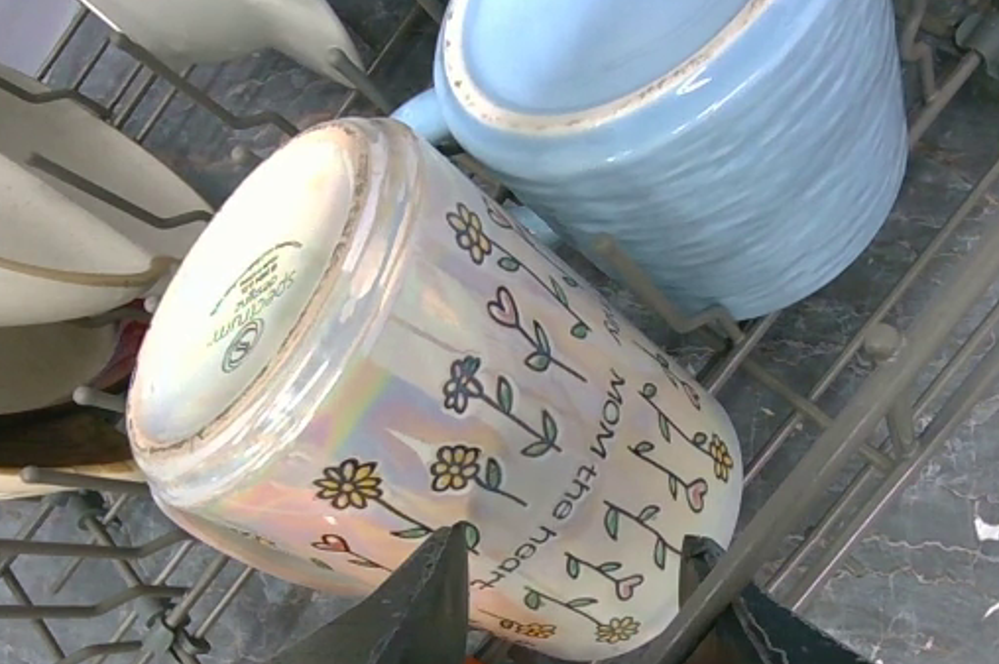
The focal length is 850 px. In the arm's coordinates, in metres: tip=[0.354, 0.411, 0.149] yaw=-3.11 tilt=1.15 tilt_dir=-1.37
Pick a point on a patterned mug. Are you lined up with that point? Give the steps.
Patterned mug: pixel (325, 364)
Spot straight below the gripper: (725, 598)
Error right in the picture: about -0.037 m
Error up in the picture: about 0.031 m
Picture right, in the arm's axes = (cos(yaw), sin(yaw)) = (cos(-3.11), sin(-3.11)) = (-1.000, -0.032)
Picture up, in the arm's axes = (-sin(yaw), cos(yaw)) = (0.032, -1.000)
Move = error right * picture right + error up * picture up = -0.037 * (-1.000, -0.032) + 0.031 * (0.032, -1.000) = (0.038, -0.030) m
New position = tip + move = (0.354, 0.411) + (0.038, -0.030) = (0.392, 0.381) m
Distance to move = sqrt(0.038^2 + (-0.030)^2) = 0.048 m
Lined up (within 0.02 m)? 0.048 >= 0.02, so no
